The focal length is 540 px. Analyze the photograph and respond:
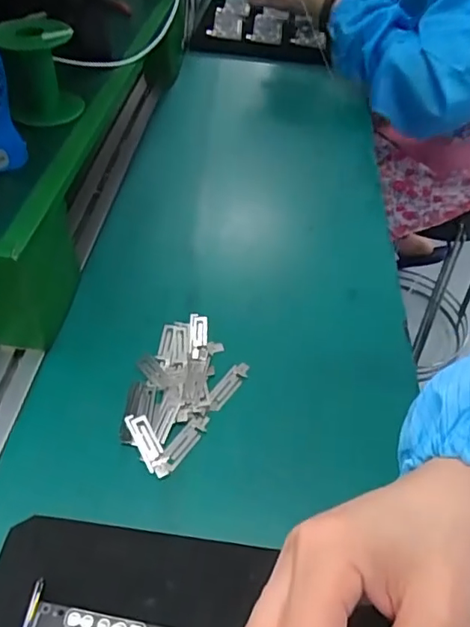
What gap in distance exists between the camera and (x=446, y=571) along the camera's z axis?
20.2cm

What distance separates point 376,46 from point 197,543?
0.641 metres

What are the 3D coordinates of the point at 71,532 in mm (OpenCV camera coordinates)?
(-99, 132, 332)

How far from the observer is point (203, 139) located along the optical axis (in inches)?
32.52

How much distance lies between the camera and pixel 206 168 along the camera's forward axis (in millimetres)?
852

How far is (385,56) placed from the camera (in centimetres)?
69.0

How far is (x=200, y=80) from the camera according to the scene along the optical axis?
0.815 meters

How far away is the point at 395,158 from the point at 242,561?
2.524 ft

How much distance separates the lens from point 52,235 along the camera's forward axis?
422mm

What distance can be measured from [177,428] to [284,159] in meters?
0.539

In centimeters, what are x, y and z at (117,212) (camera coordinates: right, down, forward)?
(-16.6, -14.4, 76.3)

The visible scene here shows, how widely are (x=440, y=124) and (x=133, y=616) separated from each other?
0.715 meters

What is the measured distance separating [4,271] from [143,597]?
0.733ft

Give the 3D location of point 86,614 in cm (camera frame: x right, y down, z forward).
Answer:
(-8.0, 16.1, 29.6)

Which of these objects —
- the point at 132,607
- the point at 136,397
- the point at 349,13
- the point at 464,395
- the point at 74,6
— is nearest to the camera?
the point at 464,395

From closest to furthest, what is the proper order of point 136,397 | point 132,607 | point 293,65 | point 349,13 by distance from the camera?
1. point 132,607
2. point 136,397
3. point 349,13
4. point 293,65

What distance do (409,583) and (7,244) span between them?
0.310 meters

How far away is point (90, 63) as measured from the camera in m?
0.536

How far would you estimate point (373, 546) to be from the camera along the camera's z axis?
20.3cm

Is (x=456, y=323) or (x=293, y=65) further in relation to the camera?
(x=456, y=323)

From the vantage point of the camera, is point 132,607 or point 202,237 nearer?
point 132,607

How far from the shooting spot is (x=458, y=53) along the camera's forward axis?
0.650m

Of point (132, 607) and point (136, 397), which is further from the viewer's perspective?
point (136, 397)
